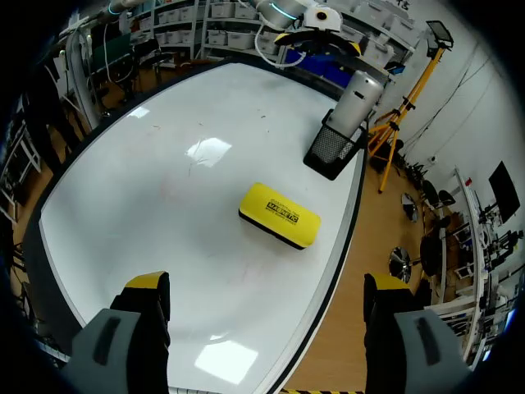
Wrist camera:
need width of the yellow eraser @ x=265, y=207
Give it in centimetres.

5.2 cm

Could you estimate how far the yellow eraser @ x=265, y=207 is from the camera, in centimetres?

22.7 cm

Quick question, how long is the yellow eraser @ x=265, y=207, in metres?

0.109 m

